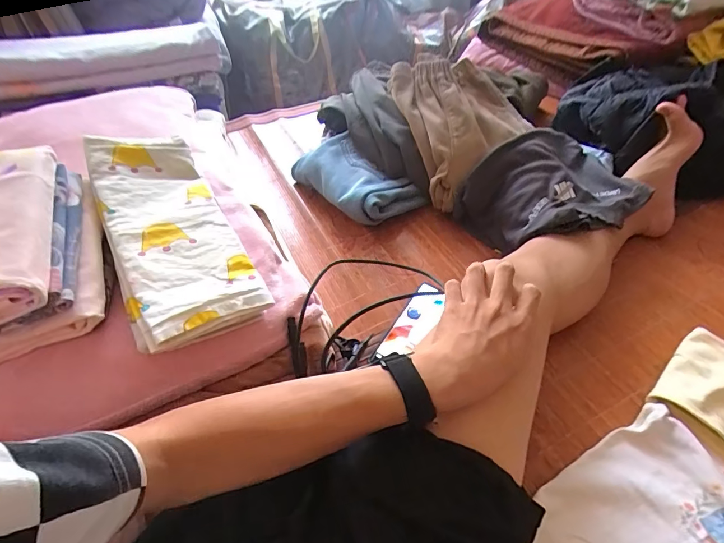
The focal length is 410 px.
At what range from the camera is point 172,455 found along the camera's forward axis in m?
0.295

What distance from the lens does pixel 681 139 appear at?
0.718m

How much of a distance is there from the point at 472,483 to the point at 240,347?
0.271 m

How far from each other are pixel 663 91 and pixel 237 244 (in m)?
0.802

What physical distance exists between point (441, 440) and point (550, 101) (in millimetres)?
981

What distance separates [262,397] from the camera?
1.121ft

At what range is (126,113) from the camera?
724 millimetres

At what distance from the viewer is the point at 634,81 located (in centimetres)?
86.9

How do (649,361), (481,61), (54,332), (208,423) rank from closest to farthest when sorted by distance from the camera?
(208,423), (54,332), (649,361), (481,61)

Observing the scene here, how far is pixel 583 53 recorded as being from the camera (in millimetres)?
999

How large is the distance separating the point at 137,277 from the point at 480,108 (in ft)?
2.142

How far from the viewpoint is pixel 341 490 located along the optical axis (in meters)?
0.379

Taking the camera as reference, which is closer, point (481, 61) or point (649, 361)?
point (649, 361)

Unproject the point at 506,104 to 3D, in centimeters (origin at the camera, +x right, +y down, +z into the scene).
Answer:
(27.9, -32.3, 79.3)

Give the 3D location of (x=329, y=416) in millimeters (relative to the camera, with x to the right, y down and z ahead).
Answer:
(-26, 117, 331)

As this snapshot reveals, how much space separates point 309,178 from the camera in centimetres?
82.1

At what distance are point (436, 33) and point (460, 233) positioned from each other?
2071mm

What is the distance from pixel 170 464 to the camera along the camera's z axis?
29.2 cm

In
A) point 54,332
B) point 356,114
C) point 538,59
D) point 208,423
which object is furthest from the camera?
point 538,59

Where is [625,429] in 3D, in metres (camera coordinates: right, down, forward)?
(0.313, 0.188, 0.488)

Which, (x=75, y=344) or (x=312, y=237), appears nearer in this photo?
(x=75, y=344)

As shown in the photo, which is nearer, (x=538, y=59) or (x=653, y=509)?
(x=653, y=509)

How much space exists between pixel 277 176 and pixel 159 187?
1.160 ft
